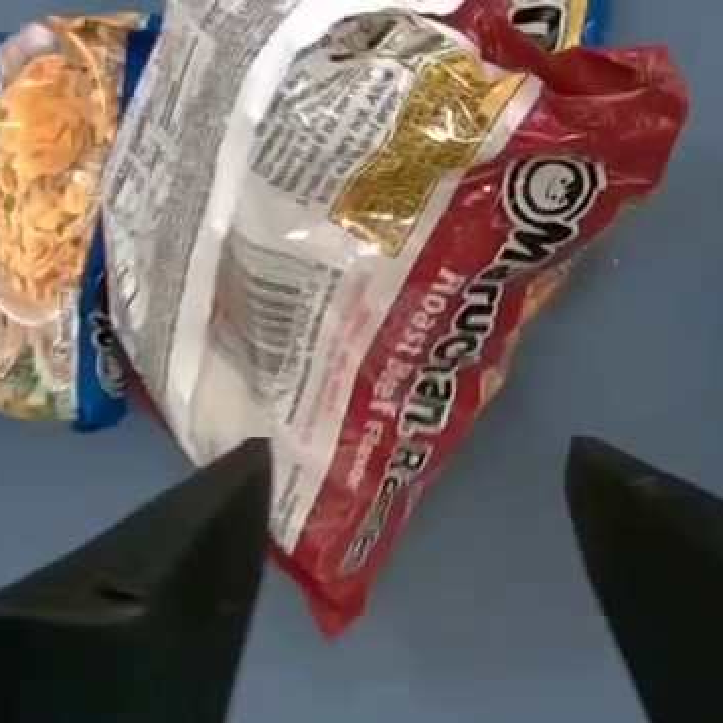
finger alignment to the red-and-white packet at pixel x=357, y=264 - Left: 1cm and up: 3cm.
